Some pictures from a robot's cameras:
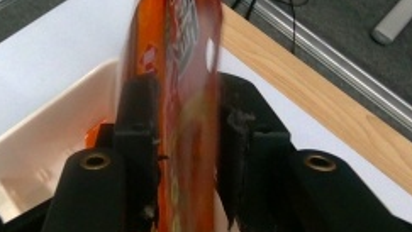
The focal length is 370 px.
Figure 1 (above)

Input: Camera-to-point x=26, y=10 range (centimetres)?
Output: 108.8
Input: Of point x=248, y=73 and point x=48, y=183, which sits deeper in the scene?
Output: point x=248, y=73
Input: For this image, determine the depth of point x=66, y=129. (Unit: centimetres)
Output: 25.6
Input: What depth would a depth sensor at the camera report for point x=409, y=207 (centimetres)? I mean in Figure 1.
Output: 35.6
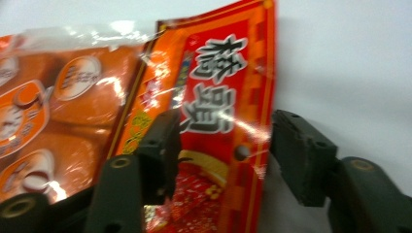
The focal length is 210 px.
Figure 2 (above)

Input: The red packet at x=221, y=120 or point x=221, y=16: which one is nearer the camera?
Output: red packet at x=221, y=120
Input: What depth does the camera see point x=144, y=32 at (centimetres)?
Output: 15.6
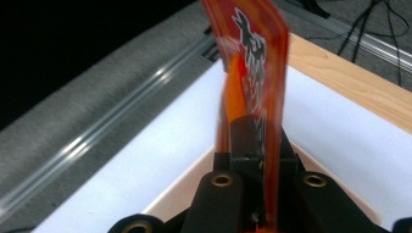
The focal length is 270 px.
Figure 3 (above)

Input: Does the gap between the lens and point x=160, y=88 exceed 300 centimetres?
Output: no
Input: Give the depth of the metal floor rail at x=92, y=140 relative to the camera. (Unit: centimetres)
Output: 116.7
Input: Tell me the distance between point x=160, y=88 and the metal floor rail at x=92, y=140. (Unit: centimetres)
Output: 36.8
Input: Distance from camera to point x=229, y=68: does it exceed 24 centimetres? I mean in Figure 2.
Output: no
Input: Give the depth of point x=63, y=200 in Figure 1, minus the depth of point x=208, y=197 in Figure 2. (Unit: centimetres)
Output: -3.7
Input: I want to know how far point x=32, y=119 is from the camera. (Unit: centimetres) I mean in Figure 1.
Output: 21.2
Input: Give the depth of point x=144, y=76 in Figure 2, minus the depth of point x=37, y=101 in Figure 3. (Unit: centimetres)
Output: -93.1
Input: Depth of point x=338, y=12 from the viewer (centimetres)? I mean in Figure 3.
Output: 118.8
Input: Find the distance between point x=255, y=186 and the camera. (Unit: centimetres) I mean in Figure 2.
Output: 9.3
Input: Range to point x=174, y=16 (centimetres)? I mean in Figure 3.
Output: 144.0
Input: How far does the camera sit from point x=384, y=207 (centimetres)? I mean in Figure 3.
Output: 24.1
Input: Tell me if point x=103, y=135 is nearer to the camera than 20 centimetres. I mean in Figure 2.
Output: yes
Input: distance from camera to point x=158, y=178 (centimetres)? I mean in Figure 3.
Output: 30.6
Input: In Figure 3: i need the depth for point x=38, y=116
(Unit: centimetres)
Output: 129.2
